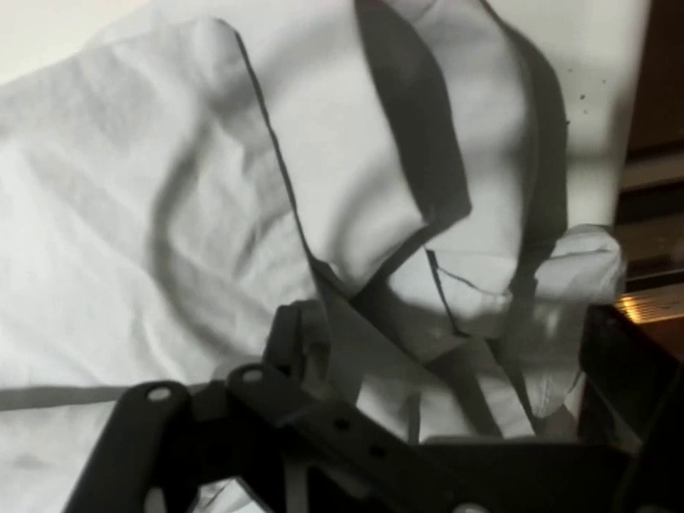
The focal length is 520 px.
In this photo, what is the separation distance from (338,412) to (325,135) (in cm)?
7.3

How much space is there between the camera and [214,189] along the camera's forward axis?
0.482 ft

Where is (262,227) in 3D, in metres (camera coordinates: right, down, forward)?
(-0.023, -0.008, 0.151)

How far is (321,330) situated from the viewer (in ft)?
0.52

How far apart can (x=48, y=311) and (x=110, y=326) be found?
0.02 metres

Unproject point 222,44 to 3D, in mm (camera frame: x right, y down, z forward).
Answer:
(-31, -56, 138)

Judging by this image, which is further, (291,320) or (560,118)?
(560,118)

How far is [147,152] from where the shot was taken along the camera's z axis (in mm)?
143

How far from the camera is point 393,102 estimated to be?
0.16 meters

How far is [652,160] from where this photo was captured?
1.17 meters

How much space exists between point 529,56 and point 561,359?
134 millimetres

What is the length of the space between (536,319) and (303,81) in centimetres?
14.5

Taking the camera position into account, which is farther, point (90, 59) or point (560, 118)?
point (560, 118)

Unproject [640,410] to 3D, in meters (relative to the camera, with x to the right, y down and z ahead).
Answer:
(0.075, 0.038, 0.130)

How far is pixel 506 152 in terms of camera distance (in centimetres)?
16.2

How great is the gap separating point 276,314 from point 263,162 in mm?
43

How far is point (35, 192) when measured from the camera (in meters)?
0.15

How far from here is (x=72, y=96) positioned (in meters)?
0.14

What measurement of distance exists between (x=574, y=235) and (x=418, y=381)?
92 mm

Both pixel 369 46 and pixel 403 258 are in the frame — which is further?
pixel 403 258

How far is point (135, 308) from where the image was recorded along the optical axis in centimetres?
15.0
